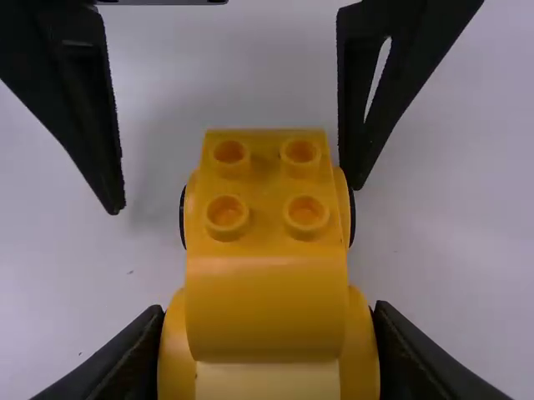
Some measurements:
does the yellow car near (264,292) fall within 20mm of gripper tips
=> No.
